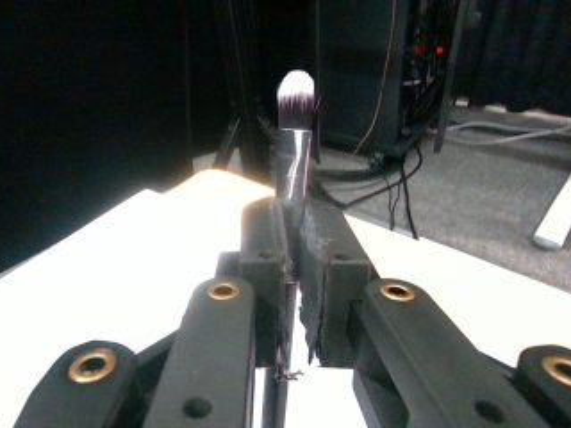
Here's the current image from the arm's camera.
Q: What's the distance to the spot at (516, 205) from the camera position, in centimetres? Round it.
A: 135 cm or so.
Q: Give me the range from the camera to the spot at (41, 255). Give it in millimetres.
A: 359 mm, roughly.
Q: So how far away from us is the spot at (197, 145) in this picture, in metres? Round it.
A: Depth: 1.36 m.
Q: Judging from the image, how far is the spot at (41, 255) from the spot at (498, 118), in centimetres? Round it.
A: Roughly 193 cm in a straight line.
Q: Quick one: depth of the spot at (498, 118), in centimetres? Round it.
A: Depth: 181 cm.
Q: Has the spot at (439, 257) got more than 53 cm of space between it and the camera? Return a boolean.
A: false
